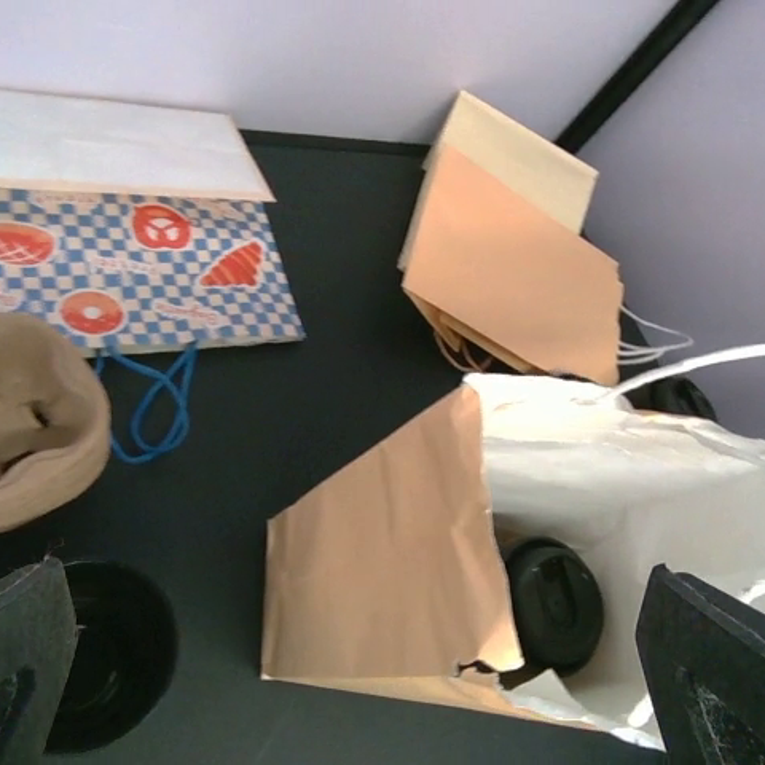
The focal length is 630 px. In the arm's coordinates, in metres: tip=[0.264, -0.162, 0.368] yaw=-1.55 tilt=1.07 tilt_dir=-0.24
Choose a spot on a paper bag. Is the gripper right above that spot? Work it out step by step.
Paper bag: pixel (386, 601)
Spot straight below the gripper: (123, 716)
Offset right in the picture: about 0.095 m
Offset up in the picture: about 0.046 m
Picture right, in the arm's axes = (cos(yaw), sin(yaw)) = (cos(-1.55), sin(-1.55)) = (0.021, -1.000)
Picture up, in the arm's axes = (-sin(yaw), cos(yaw)) = (1.000, 0.021)
Move = offset right * picture right + offset up * picture up = 0.095 * (0.021, -1.000) + 0.046 * (1.000, 0.021) = (0.048, -0.094) m
Goal = tip + move = (0.264, -0.162) + (0.048, -0.094) = (0.312, -0.256) m
Length of the move = sqrt(0.048^2 + (-0.094)^2) = 0.106 m
Lined up (within 0.02 m)? 0.106 >= 0.02, so no
